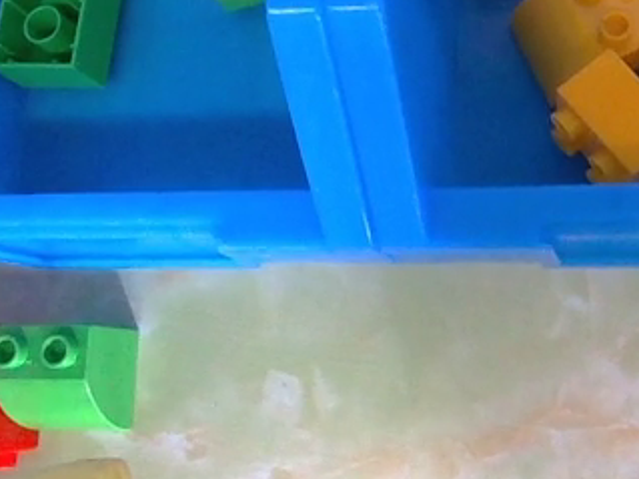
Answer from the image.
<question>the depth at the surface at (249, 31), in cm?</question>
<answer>Measured from the camera, the surface at (249, 31) is 26.9cm away.</answer>
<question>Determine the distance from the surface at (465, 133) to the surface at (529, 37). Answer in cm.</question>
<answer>Between the surface at (465, 133) and the surface at (529, 37), the distance is 3.6cm.</answer>
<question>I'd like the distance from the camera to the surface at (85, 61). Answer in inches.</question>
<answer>The distance between the lens and the surface at (85, 61) is 10.4in.</answer>
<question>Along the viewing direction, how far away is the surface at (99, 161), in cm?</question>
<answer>The z-distance from the camera to the surface at (99, 161) is 27.6cm.</answer>
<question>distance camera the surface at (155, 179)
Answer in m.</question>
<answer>From where the picture was taken, the surface at (155, 179) is about 0.270m away.</answer>
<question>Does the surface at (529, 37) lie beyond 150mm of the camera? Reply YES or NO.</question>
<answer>YES</answer>
